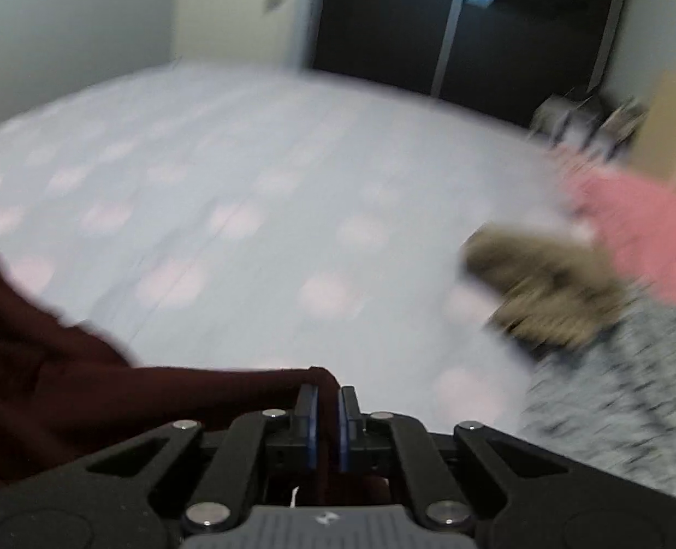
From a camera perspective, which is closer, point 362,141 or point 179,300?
point 179,300

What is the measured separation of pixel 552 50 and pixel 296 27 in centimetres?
150.3

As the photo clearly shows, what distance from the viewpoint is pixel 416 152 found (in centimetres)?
92.6

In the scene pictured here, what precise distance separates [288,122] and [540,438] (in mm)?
870

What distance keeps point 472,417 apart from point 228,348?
242mm

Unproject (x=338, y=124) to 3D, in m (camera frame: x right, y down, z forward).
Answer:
(0.002, -0.383, 1.000)

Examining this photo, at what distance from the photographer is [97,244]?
1.516 feet

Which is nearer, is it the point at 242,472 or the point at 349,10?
the point at 242,472

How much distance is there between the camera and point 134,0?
182.8 centimetres

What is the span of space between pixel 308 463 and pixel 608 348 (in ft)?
1.480

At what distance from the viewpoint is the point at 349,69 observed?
2266 mm

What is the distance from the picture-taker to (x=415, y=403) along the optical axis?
364 mm

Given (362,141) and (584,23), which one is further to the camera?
(584,23)

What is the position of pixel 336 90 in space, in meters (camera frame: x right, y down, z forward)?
(-0.003, -0.651, 1.347)

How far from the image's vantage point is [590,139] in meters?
1.429

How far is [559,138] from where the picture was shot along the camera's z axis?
1475mm

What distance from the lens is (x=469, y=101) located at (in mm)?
2165

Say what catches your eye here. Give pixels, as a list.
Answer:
- maroon garment [8, 366]
